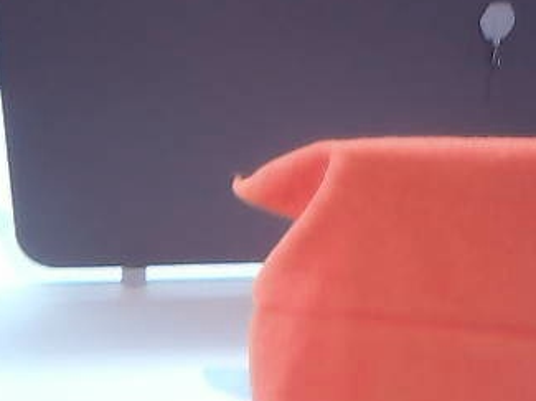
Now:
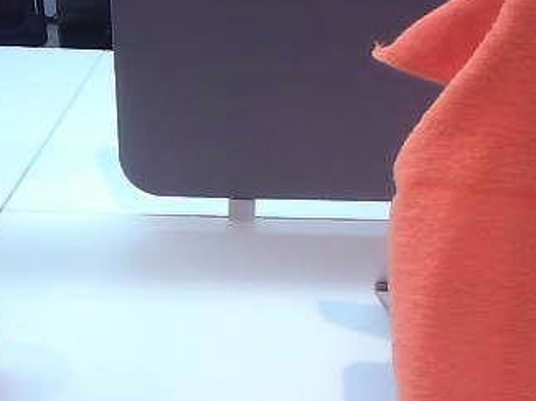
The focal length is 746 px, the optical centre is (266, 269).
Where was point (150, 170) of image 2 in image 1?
[46, 246]
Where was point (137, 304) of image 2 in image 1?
[40, 383]
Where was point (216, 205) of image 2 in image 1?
[110, 273]
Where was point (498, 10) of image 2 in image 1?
[324, 173]
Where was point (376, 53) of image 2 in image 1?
[235, 186]
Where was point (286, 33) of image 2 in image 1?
[166, 125]
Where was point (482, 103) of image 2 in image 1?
[316, 245]
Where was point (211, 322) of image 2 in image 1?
[109, 397]
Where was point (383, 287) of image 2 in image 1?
hidden
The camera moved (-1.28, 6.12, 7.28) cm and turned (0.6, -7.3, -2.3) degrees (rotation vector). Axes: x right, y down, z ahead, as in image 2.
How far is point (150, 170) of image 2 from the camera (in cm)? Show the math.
Same point in image 1: (46, 246)
Lens distortion: small
With the camera's turn undone = (46, 246) rotated by (-0.6, 7.3, 2.3) degrees = (147, 248)
Parallax in y = 248 - 170 = 78 px
Pixels from centre = 248 - 269 = -21 px
Depth = (focal length × move down - pixels from centre × move ahead) / parallax = (746 × 6.12 - (-21) × 7.28) / 78 = (4565.52 - (-152.88)) / 78 = 4718.4 / 78 = 60.5 cm
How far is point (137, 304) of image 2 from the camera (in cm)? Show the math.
Same point in image 1: (40, 383)
Lens distortion: small
With the camera's turn undone = (40, 383) rotated by (-0.6, 7.3, 2.3) degrees = (136, 380)
Parallax in y = 380 - 304 = 76 px
Pixels from centre = 380 - 269 = 111 px
Depth = (focal length × move down - pixels from centre × move ahead) / parallax = (746 × 6.12 - 111 × 7.28) / 76 = (4565.52 - 808.08) / 76 = 3757.44 / 76 = 49.4 cm
